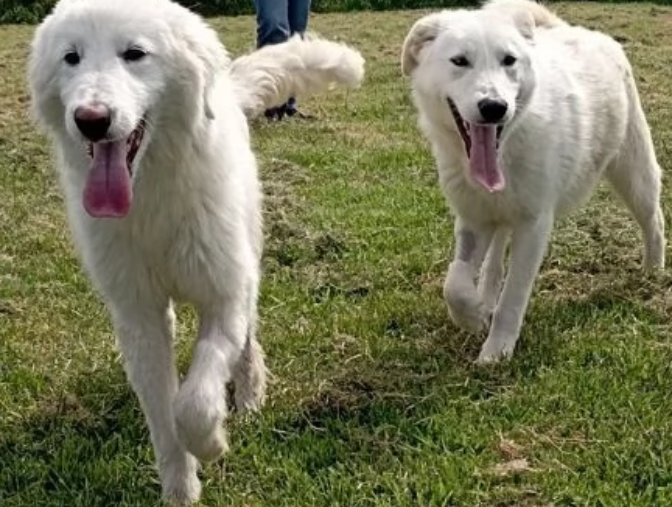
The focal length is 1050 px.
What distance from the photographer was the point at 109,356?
4.03 m

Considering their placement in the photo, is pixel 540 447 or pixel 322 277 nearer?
pixel 540 447

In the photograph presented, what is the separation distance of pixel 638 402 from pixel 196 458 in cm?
141

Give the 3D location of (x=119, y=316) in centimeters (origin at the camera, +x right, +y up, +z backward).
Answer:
(-64, -19, -307)

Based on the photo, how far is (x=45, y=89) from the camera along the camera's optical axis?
284 centimetres

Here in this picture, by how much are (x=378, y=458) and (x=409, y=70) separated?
171cm

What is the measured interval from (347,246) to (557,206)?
1.29 m

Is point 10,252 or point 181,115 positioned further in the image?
point 10,252

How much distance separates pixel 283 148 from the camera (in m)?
7.53

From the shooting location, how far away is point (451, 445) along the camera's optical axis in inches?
125

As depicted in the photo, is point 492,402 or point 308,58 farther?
point 308,58

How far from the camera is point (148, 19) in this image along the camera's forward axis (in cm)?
280

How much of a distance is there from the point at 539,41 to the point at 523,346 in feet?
4.41

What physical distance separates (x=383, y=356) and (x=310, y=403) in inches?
20.0

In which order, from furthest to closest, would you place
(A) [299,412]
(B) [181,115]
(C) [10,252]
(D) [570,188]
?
(C) [10,252] → (D) [570,188] → (A) [299,412] → (B) [181,115]

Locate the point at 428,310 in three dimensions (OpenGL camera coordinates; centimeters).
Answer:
(39, -24, -438)

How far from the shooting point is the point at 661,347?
3758mm

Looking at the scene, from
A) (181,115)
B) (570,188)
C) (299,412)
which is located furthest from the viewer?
(570,188)

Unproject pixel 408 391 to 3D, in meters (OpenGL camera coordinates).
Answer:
(0.25, -0.47, -3.61)

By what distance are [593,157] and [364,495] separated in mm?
2129

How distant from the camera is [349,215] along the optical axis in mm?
5744

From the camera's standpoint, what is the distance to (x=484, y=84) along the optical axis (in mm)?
3682

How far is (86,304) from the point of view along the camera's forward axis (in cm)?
462
